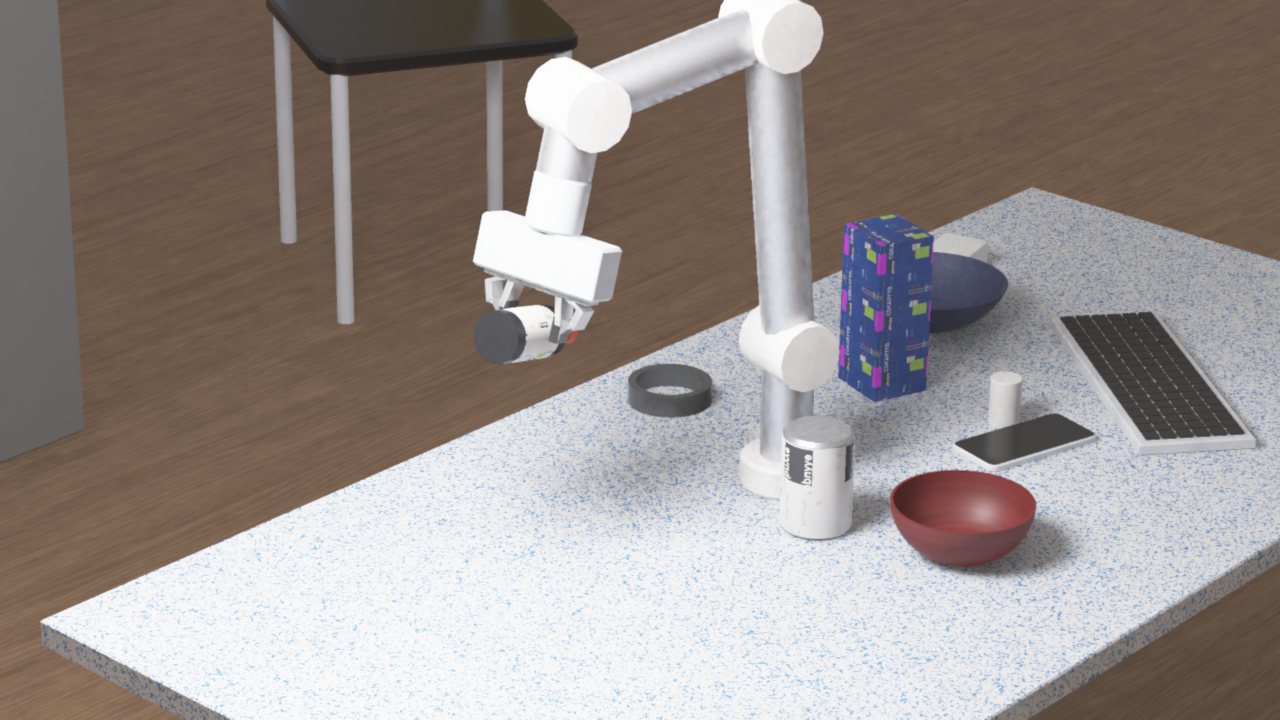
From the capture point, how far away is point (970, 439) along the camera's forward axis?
3563 millimetres

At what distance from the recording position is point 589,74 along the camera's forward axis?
3162 mm

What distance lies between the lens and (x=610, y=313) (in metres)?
5.494

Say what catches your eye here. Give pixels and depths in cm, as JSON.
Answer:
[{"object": "cylinder", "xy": [1004, 399], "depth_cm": 359.2}, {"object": "phone", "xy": [1024, 442], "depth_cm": 355.7}]

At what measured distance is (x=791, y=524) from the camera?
3.354 metres

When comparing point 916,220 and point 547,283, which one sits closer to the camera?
point 547,283

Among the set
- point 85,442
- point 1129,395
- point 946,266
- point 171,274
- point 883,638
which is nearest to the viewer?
point 883,638

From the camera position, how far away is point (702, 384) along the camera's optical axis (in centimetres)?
367.2

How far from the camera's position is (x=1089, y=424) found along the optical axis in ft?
11.881

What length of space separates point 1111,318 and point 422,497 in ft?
2.965

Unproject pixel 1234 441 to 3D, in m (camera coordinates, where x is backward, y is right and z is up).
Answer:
(-3.559, 0.643, -0.088)

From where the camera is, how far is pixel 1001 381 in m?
3.590

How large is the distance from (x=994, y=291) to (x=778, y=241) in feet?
2.034

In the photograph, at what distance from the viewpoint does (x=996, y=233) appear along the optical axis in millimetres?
4144

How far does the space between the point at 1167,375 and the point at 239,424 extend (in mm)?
1828

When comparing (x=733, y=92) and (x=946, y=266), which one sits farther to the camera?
(x=733, y=92)

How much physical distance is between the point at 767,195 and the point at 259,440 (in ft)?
6.148

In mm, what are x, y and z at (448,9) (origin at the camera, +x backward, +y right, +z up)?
(-5500, -320, 586)
